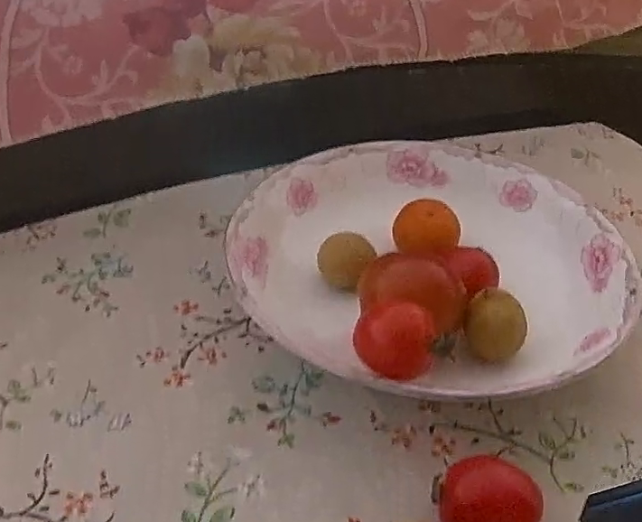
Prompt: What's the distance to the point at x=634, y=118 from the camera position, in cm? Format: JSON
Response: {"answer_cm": 50.3}

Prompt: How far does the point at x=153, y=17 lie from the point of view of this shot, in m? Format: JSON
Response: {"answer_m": 0.348}

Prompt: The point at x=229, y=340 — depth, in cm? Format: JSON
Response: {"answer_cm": 29.0}

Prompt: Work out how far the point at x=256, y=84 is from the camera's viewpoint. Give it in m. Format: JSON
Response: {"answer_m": 0.382}

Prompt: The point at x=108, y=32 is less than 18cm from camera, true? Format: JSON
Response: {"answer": false}

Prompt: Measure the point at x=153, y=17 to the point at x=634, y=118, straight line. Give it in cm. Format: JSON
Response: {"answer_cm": 37.5}

